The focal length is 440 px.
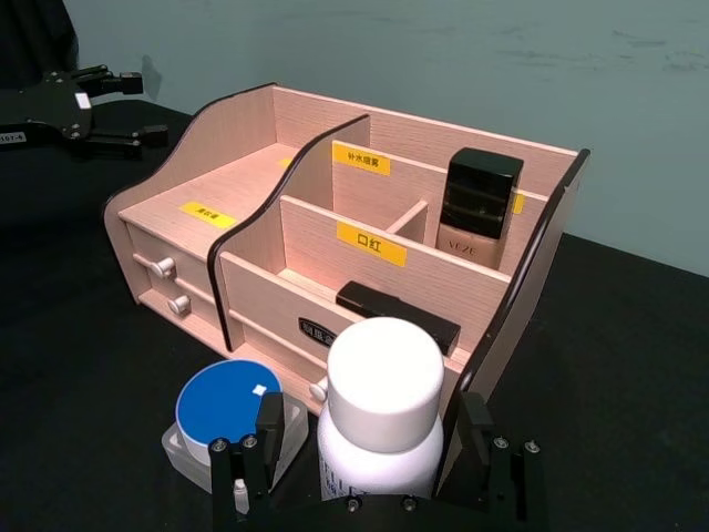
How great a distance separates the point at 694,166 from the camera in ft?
1.230

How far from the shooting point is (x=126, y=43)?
768 millimetres

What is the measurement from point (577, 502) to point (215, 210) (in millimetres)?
294

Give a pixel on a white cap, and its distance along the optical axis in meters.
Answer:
(382, 415), 0.118 meters

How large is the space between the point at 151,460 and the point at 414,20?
0.462 m

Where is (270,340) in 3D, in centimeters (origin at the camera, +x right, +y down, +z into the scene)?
(-5.3, 4.9, 28.6)

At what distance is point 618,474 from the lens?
24.8 centimetres

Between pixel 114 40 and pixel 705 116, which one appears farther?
pixel 114 40

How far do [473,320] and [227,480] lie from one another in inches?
6.47

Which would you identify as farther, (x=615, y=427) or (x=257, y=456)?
(x=615, y=427)

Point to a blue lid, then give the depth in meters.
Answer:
(227, 415), 0.216 meters

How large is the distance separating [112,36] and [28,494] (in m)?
0.813

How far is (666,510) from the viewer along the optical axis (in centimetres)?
23.4

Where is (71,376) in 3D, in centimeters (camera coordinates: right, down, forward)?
(-19.4, 7.6, 29.9)

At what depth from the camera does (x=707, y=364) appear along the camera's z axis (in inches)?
12.36

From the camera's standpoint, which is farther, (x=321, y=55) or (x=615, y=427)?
(x=321, y=55)

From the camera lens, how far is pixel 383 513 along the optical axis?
10.1 cm

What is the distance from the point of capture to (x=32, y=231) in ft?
1.470

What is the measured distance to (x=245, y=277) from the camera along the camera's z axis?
0.259 m
